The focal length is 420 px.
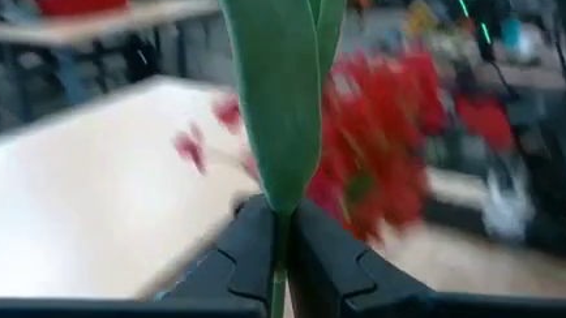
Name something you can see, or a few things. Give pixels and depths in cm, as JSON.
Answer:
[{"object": "leaves", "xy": [281, 141], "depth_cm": 9.6}]

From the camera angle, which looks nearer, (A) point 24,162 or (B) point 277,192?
(B) point 277,192

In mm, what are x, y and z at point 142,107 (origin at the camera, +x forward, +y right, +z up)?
(1262, -433, 159)

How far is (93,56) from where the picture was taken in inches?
133.72

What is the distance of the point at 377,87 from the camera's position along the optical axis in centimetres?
28.8

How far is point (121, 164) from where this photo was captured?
924 mm

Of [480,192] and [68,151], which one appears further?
[68,151]

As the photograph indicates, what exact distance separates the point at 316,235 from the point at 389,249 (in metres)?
0.622

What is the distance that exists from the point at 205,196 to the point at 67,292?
0.993ft

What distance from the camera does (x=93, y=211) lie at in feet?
2.486

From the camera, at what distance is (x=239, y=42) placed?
89 millimetres

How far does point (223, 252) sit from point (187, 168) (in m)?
0.856

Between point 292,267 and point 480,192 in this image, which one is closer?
point 292,267

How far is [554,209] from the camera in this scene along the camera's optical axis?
2.131ft

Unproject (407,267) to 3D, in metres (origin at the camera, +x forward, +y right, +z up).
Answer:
(0.635, 0.178, -0.157)

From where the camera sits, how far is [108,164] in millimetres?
924

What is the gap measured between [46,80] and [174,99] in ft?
7.944

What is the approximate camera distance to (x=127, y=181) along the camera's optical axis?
0.858m
